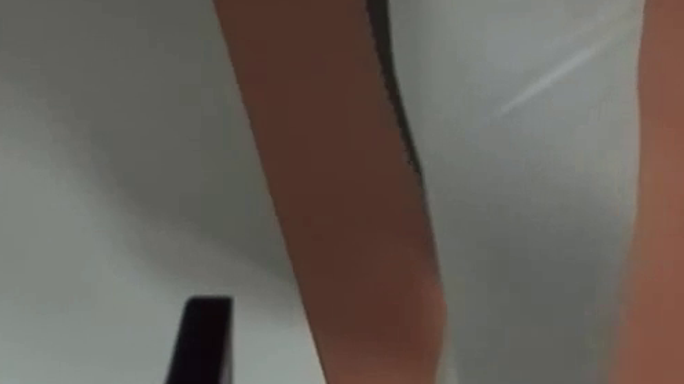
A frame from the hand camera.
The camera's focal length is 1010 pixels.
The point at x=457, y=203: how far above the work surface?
206 millimeters
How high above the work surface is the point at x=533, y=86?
185 millimeters
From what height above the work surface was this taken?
355 millimeters
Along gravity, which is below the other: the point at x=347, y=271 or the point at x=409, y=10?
the point at x=347, y=271
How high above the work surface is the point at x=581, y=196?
194 millimeters
